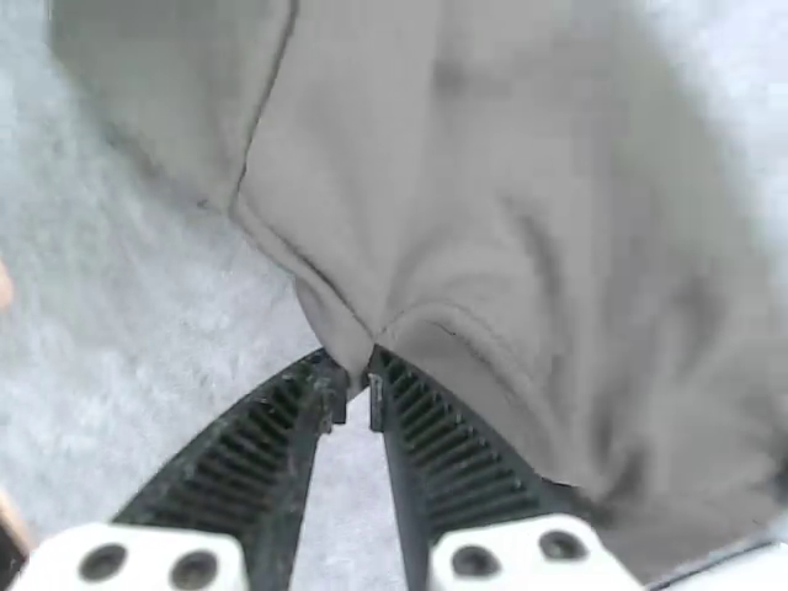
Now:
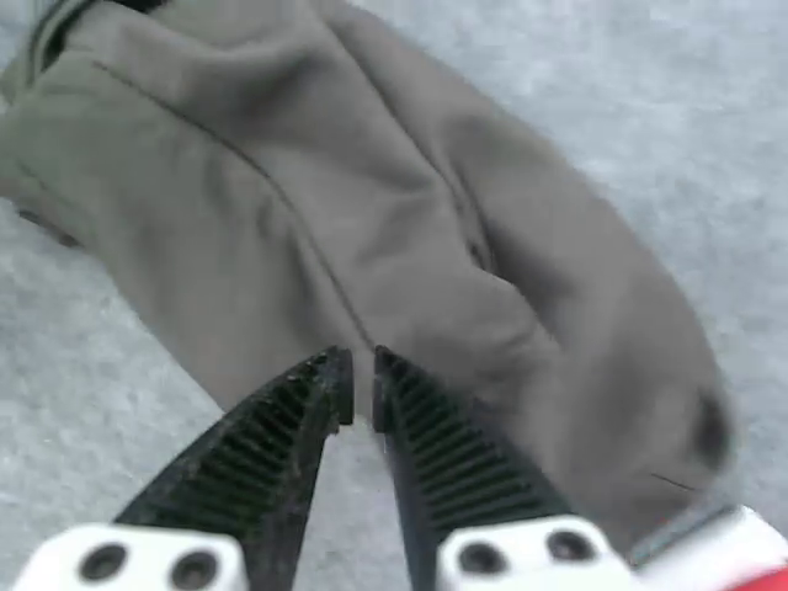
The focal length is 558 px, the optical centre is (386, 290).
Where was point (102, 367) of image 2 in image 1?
[211, 333]
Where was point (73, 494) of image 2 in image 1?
[156, 451]
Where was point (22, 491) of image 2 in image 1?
[104, 443]
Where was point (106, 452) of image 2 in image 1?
[198, 415]
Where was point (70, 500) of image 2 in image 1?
[152, 457]
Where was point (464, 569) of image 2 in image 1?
on the gripper
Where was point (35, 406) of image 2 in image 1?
[134, 362]
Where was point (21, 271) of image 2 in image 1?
[146, 226]
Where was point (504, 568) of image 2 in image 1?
on the gripper
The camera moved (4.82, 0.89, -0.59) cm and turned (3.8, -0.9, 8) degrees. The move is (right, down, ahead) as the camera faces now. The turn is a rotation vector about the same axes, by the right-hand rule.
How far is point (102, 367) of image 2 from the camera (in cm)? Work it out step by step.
Match in image 1: (211, 333)
Lens distortion: small
With the camera's turn undone = (211, 333) rotated by (-3.8, 0.9, -8) degrees = (229, 394)
Disparity in x = 229 − 102 = 127 px
Pixels from centre = 229 − 386 = -157 px
Depth = (focal length × move right − pixels from centre × move ahead) / disparity = (558 × 4.82 − (-157) × (-0.59)) / 127 = (2689.56 − 92.63) / 127 = 2596.93 / 127 = 20.4 cm
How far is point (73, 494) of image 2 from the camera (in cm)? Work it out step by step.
Match in image 1: (156, 451)
Lens distortion: small
With the camera's turn undone = (156, 451) rotated by (-3.8, 0.9, -8) degrees = (188, 521)
Disparity in x = 188 − 73 = 115 px
Pixels from centre = 188 − 386 = -198 px
Depth = (focal length × move right − pixels from centre × move ahead) / disparity = (558 × 4.82 − (-198) × (-0.59)) / 115 = (2689.56 − 116.82) / 115 = 2572.74 / 115 = 22.4 cm
